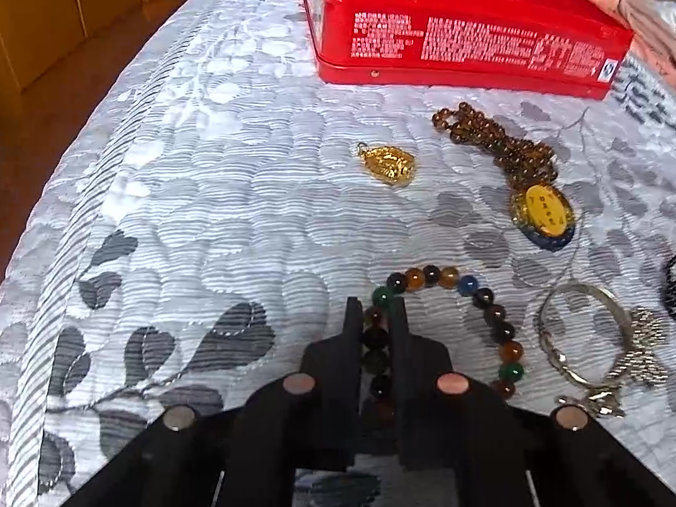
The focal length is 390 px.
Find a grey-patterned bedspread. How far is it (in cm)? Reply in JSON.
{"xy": [206, 228], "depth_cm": 15.0}
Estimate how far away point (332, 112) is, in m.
0.209
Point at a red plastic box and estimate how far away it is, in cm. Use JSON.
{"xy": [409, 10], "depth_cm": 19.6}
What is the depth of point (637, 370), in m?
0.127
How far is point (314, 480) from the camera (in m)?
0.096
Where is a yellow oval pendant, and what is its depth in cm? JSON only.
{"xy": [548, 214], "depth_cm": 17.1}
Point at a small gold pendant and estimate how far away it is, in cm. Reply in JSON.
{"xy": [391, 163], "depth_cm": 18.1}
